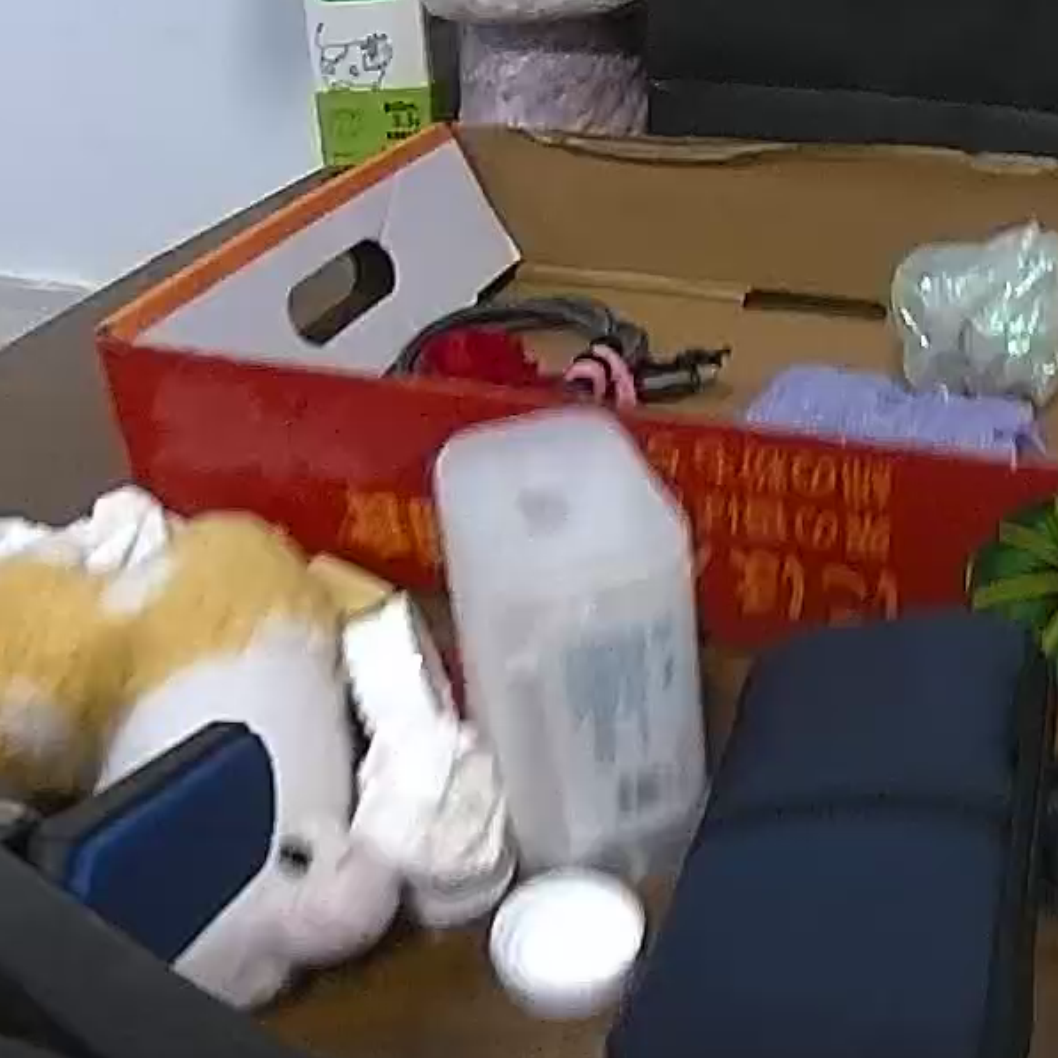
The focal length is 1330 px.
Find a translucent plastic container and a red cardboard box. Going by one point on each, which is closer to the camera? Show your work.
Translucent plastic container: at (572, 556), depth: about 24.1 cm
Red cardboard box: at (245, 380), depth: about 34.9 cm
Comparison: 24.1 < 34.9
Answer: translucent plastic container
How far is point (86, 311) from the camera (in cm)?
58.0
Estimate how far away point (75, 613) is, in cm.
27.4
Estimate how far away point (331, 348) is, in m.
0.456
